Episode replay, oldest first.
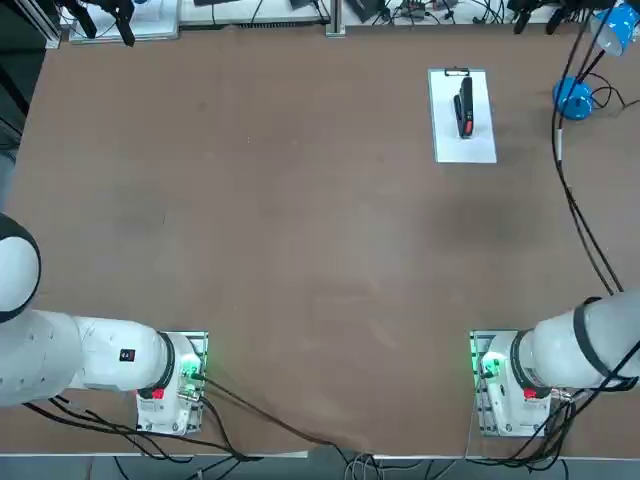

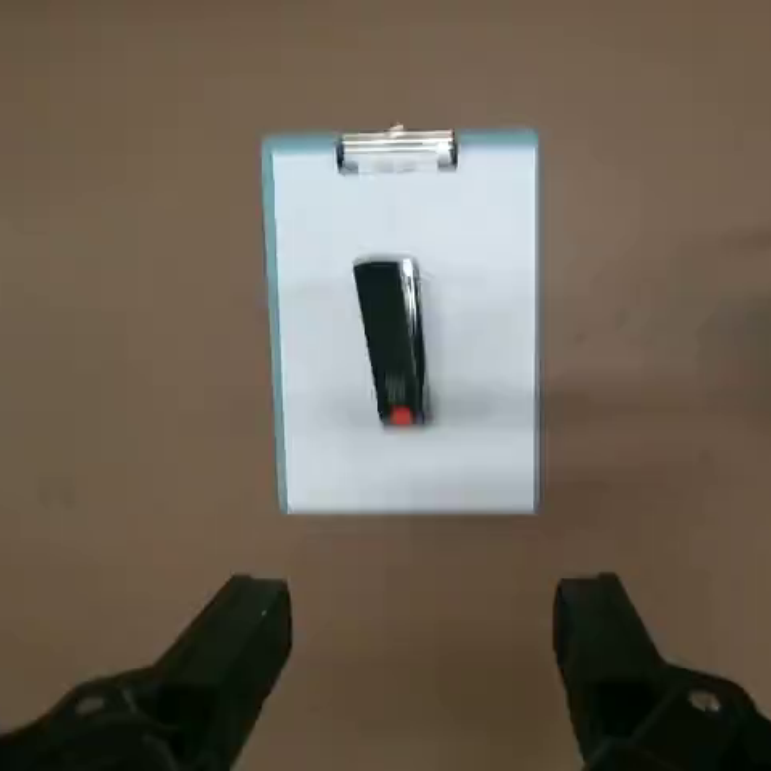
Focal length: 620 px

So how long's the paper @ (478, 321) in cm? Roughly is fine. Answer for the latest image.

31

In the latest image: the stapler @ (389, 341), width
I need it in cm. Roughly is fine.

4

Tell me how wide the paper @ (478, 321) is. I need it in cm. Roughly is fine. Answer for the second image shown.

22

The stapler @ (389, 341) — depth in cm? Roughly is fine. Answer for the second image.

43

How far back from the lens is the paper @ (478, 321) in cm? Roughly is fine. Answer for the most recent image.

50

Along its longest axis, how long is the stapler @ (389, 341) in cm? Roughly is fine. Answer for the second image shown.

12

